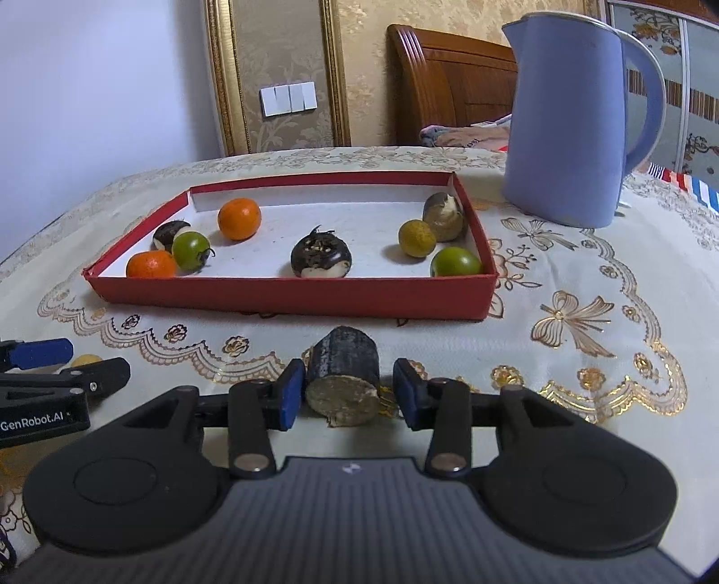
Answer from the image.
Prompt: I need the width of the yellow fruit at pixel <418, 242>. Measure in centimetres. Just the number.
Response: 2.6

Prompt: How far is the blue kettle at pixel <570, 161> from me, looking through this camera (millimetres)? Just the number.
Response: 265

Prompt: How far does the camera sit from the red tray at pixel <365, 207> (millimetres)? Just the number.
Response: 335

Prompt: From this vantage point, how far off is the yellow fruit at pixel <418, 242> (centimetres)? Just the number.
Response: 24.0

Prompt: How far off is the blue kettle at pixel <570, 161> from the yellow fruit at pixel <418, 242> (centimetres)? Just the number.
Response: 19.6

